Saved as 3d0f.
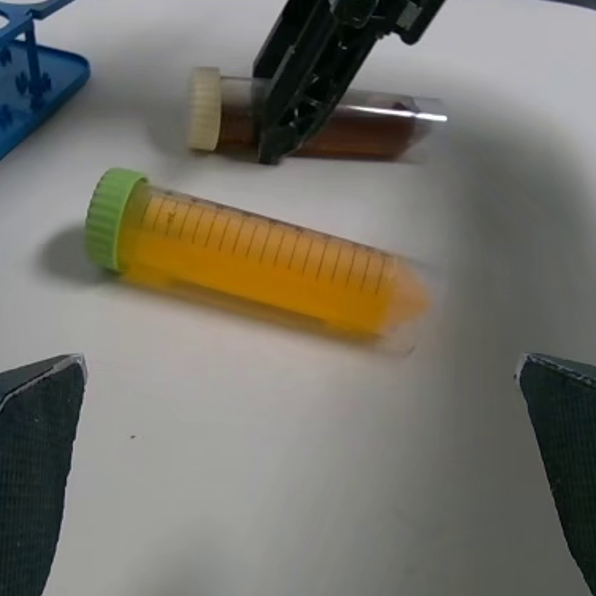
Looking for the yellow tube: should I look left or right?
left
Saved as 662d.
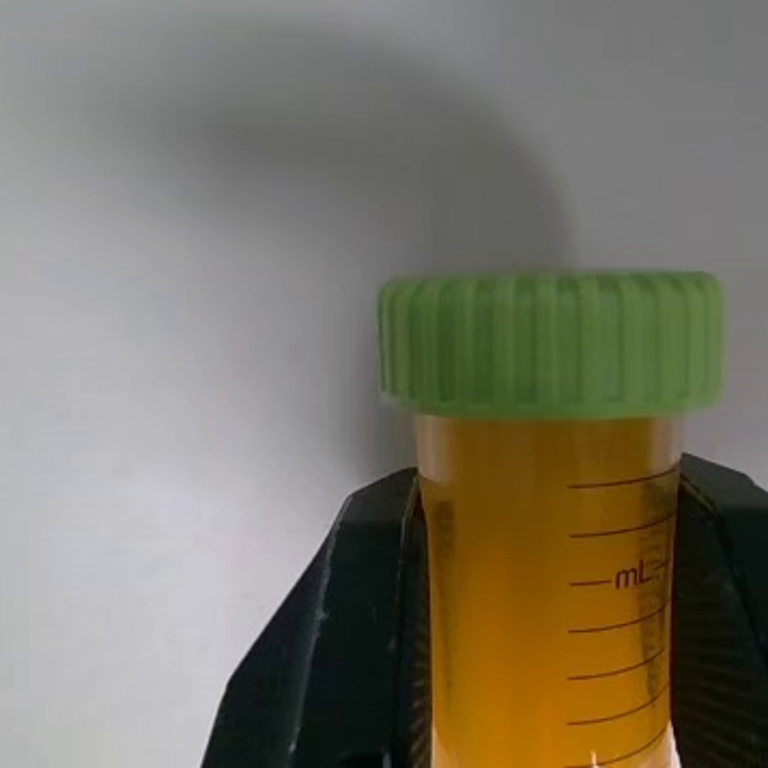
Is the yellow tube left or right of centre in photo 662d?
right
